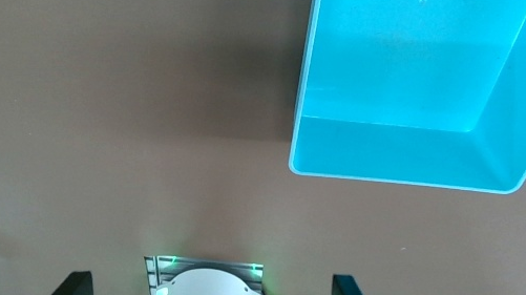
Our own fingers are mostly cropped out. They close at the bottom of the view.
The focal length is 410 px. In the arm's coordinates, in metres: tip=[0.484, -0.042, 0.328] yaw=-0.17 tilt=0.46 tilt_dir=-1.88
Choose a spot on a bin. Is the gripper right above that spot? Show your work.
Bin: pixel (324, 41)
Spot straight below the gripper: (250, 27)
Offset right in the picture ≈ 0.082 m
Offset up in the picture ≈ -0.014 m
Picture right, in the arm's axes = (cos(yaw), sin(yaw)) = (cos(-0.17), sin(-0.17)) = (0.986, -0.169)
Picture up, in the arm's axes = (-sin(yaw), cos(yaw)) = (0.169, 0.986)
Move = offset right × picture right + offset up × picture up = 0.082 × (0.986, -0.169) + (-0.014) × (0.169, 0.986) = (0.078, -0.028) m
Target = tip + move = (0.484, -0.042) + (0.078, -0.028) = (0.562, -0.070) m
Length of the move = √(0.078² + (-0.028)²) = 0.083 m
Lined up (within 0.02 m)? 0.083 ≥ 0.02, so no
